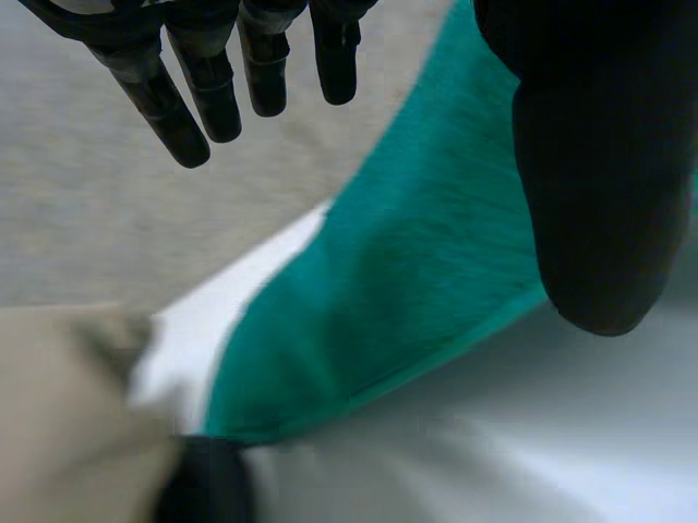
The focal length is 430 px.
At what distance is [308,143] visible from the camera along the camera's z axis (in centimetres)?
60.5

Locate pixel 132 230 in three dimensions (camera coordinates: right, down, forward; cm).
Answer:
(-26.3, -4.2, 51.6)

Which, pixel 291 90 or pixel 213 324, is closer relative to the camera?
pixel 213 324

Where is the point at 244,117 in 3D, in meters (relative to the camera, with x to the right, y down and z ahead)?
(-0.137, -0.193, 0.555)

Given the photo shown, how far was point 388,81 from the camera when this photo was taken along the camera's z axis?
64.9 cm

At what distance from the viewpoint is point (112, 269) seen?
0.512 metres

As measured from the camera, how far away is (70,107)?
46.4cm

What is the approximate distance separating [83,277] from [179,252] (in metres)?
0.110

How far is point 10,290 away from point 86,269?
2.98 inches

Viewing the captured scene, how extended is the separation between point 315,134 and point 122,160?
9.91 inches

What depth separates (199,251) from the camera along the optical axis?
55.8 cm

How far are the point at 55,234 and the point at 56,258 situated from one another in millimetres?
27

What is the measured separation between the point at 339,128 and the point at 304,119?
0.055 meters

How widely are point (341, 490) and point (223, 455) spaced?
0.060 m

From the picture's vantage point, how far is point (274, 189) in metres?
0.592

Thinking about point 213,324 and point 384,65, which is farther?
point 384,65

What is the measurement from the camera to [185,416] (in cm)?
29.8

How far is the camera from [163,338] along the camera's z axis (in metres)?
0.458

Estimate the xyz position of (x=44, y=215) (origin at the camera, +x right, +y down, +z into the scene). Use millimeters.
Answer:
(-339, -55, 470)

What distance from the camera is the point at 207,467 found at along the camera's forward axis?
0.193 meters

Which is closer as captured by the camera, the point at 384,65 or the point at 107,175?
the point at 107,175
